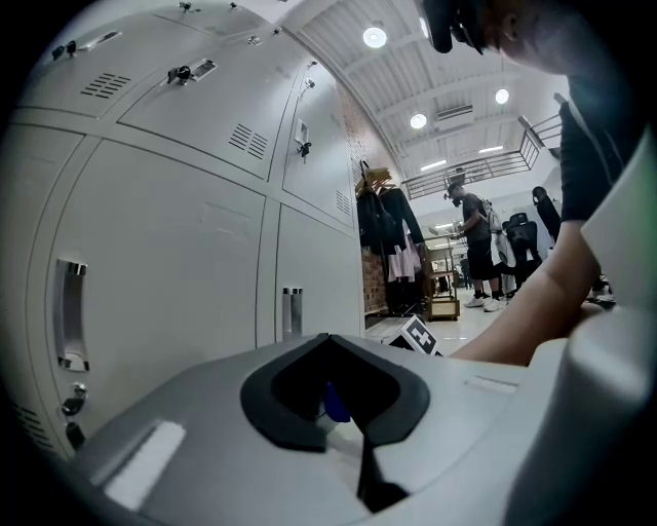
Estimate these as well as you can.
Q1. Which of these is closer to the viewer: the spot at pixel (294,247) or the spot at pixel (225,216)?
A1. The spot at pixel (225,216)

Q2. Depth estimate for the spot at pixel (199,262), please. I need it in m.
A2. About 0.156 meters

Q3. Roughly how far is the spot at pixel (350,138) from the spot at pixel (294,247) in the actual scene in m?
A3. About 2.178 meters

Q4. What's the camera's distance to the spot at pixel (350,138) in m?
A4. About 1.715 meters

